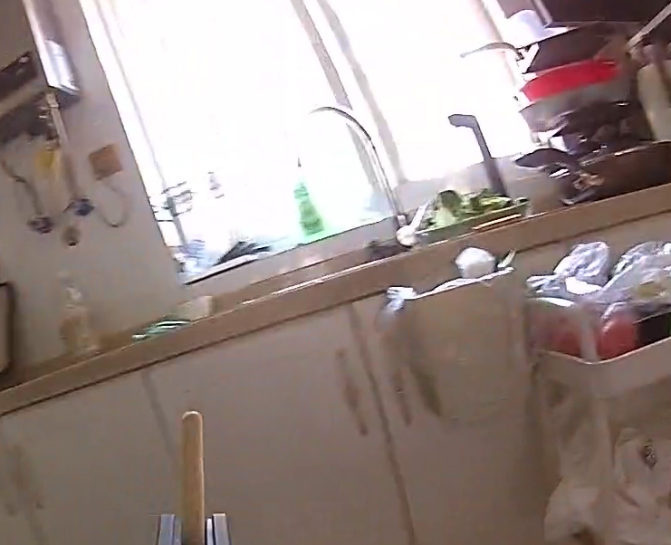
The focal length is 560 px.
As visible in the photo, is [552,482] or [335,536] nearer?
[552,482]

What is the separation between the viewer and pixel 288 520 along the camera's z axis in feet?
2.949

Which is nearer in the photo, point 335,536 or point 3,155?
point 335,536

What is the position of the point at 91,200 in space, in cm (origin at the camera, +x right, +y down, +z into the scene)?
(-68.8, -23.0, 149.9)

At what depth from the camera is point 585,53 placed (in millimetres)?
1154

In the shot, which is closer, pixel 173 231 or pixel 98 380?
pixel 98 380

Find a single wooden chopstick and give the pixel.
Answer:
[192,482]

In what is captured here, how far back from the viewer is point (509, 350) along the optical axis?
717mm

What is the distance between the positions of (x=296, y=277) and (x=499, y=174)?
1.878 feet

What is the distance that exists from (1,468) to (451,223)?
1.013 metres

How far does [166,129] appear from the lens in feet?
5.202

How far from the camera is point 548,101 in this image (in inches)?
44.71

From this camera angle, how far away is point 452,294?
725mm

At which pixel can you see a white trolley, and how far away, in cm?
(660,517), 60.6 cm

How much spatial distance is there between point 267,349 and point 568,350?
47.7 cm

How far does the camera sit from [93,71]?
4.923ft

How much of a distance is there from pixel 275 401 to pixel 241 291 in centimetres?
58.5

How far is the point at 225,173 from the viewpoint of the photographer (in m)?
1.571

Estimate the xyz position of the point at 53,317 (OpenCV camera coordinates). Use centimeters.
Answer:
(-82.1, 11.2, 148.6)
